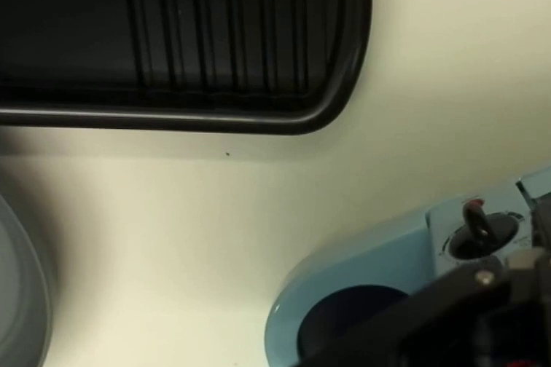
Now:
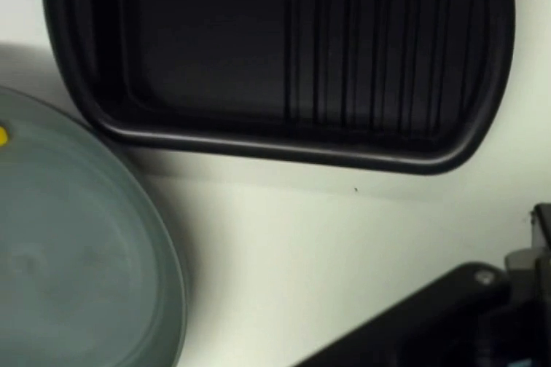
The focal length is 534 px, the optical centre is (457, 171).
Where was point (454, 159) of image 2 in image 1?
[323, 115]
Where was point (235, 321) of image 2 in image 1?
[113, 300]
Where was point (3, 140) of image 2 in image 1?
out of view
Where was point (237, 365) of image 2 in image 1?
[123, 345]
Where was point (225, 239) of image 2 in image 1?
[90, 216]
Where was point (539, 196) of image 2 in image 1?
[416, 148]
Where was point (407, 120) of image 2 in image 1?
[274, 79]
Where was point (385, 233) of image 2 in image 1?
[264, 197]
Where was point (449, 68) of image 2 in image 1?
[311, 24]
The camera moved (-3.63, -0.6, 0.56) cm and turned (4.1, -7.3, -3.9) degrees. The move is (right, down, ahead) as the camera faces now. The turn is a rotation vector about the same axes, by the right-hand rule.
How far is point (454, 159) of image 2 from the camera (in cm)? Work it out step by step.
Match in image 1: (323, 115)
Lens distortion: small
Without the rotation = (323, 115) rotated by (-4.1, 7.3, 3.9) degrees = (397, 148)
Shift in x = 397 - 454 = -57 px
Pixels from centre = 397 - 457 = -60 px
Depth = (focal length * move right - pixels from centre * move ahead) / shift = (534 * (-3.63) - (-60) * 0.56) / (-57) = (-1938.42 - (-33.6)) / (-57) = -1904.82 / (-57) = 33.4 cm
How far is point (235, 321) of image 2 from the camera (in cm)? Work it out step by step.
Match in image 1: (113, 300)
Lens distortion: small
Without the rotation = (113, 300) rotated by (-4.1, 7.3, 3.9) degrees = (189, 310)
Shift in x = 189 - 235 = -46 px
Pixels from centre = 189 - 457 = -268 px
Depth = (focal length * move right - pixels from centre * move ahead) / shift = (534 * (-3.63) - (-268) * 0.56) / (-46) = (-1938.42 - (-150.08)) / (-46) = -1788.34 / (-46) = 38.9 cm
